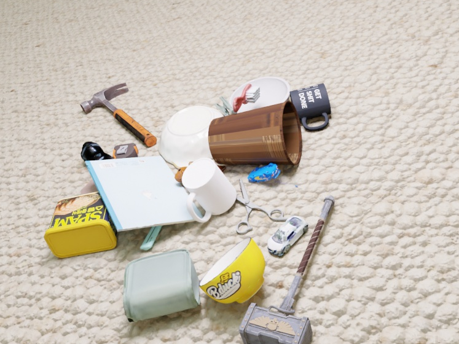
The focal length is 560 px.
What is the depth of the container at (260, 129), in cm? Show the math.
Endpoints: (208, 133), (301, 133)
Physical size ~ 19.6 cm
Size in the image = 301 - 208 = 93 px
Distance from the camera = focal length * physical size / size in the image = 560 * 19.6 / 93 = 118.0 cm
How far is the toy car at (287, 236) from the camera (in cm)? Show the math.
Endpoints: (303, 218), (269, 253)
Physical size ~ 8.6 cm
Size in the image = sqrt((303 - 269)**2 + (253 - 218)**2) = 49 px
Distance from the camera = focal length * physical size / size in the image = 560 * 8.6 / 49 = 98.3 cm
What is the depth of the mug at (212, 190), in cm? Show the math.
Endpoints: (193, 161), (219, 214)
Physical size ~ 11.5 cm
Size in the image = sqrt((219 - 193)**2 + (214 - 161)**2) = 59 px
Distance from the camera = focal length * physical size / size in the image = 560 * 11.5 / 59 = 109.2 cm
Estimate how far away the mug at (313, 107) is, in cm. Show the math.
Endpoints: (306, 87), (317, 131)
Physical size ~ 10.0 cm
Size in the image = sqrt((317 - 306)**2 + (131 - 87)**2) = 45 px
Distance from the camera = focal length * physical size / size in the image = 560 * 10.0 / 45 = 124.4 cm
